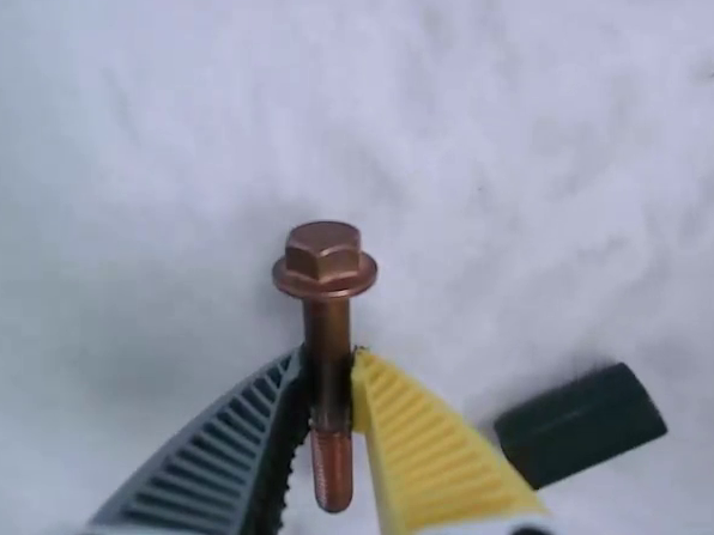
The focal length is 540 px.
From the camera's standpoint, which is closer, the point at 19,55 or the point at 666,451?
the point at 19,55

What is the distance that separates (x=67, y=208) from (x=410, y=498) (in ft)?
0.309

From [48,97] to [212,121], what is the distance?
3.4cm

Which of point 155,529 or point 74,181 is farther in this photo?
point 74,181

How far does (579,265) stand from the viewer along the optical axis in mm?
122

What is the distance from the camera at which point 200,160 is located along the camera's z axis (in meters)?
0.115

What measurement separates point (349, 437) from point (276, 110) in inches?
2.87

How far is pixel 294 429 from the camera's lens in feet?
0.347

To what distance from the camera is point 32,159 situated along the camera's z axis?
0.115 m

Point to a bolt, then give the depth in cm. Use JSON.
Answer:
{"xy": [324, 295], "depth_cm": 10.0}

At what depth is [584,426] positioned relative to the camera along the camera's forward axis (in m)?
0.120

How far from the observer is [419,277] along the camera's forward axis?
0.124 metres

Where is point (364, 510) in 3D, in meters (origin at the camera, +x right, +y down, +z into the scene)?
(0.002, 0.066, 0.149)

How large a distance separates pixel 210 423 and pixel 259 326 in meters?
0.036

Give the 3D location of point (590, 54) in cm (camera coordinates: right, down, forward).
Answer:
(4.6, -4.2, 10.7)

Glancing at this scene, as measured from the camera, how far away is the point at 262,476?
8.7cm

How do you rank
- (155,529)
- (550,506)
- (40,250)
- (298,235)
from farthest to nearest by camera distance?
(550,506) → (40,250) → (298,235) → (155,529)

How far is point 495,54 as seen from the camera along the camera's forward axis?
4.20 inches
